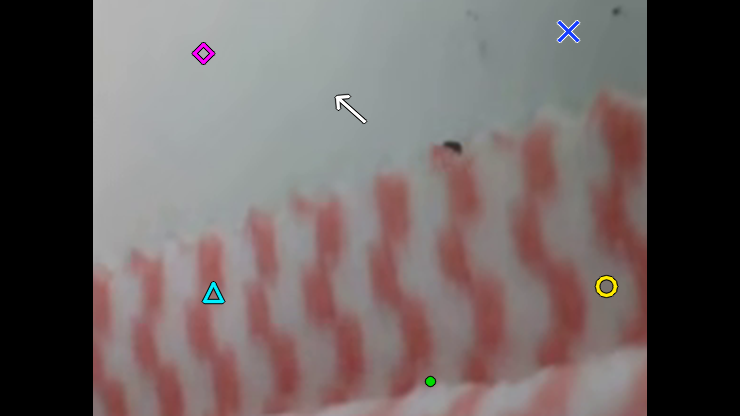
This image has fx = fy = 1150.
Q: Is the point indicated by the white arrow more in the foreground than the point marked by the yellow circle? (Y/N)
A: N
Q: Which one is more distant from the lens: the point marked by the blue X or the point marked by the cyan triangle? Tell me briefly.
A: The point marked by the cyan triangle sits farther back.
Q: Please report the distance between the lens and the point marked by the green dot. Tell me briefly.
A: Looks like 18.1 cm.
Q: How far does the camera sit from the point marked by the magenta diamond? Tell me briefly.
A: That's 21.4 cm.
